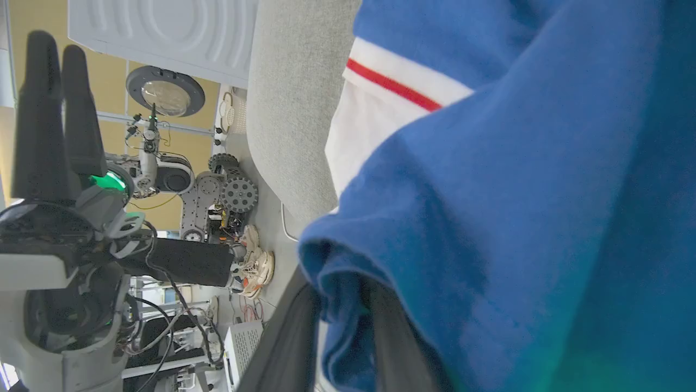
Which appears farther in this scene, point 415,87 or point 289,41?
point 289,41

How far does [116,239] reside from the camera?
18.2 centimetres

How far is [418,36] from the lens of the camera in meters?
0.124

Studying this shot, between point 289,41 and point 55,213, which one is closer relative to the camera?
point 55,213

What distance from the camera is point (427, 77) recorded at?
4.86 inches

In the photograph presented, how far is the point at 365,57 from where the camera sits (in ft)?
0.482

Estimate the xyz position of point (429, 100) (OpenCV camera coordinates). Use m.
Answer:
(0.038, -0.043, 0.123)

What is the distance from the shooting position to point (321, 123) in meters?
0.200

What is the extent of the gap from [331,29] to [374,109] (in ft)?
0.264

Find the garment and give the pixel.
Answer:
[489, 217]

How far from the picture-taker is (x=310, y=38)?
0.687 feet

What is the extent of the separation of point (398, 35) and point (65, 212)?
0.205m

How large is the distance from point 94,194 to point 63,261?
0.055 m

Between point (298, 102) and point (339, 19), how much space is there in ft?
0.234

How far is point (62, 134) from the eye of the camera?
0.140 meters

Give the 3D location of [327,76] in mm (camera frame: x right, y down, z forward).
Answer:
(-14, -84, 191)

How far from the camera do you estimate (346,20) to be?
0.171m
